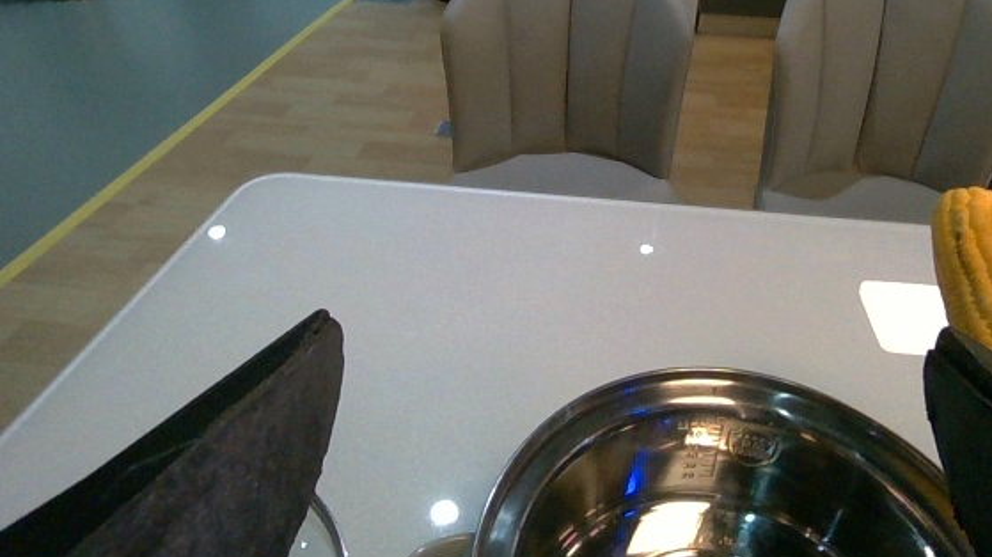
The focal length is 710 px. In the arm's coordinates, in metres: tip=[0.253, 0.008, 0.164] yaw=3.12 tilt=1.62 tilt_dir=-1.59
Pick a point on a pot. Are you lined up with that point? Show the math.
Pot: at (533, 485)
Going straight down, the gripper lands: below the picture
Offset right in the picture ≈ -0.018 m
Offset up in the picture ≈ 0.153 m
Picture right, in the arm's axes = (cos(yaw), sin(yaw)) = (cos(3.12), sin(3.12)) = (-1.000, 0.022)
Picture up, in the arm's axes = (-sin(yaw), cos(yaw)) = (-0.022, -1.000)
Move = offset right × picture right + offset up × picture up = -0.018 × (-1.000, 0.022) + 0.153 × (-0.022, -1.000) = (0.015, -0.153) m
Goal = tip + move = (0.253, 0.008) + (0.015, -0.153) = (0.268, -0.145) m
Distance to move = √(0.015² + (-0.153)²) = 0.154 m
Lined up (within 0.02 m)? 0.154 ≥ 0.02, so no
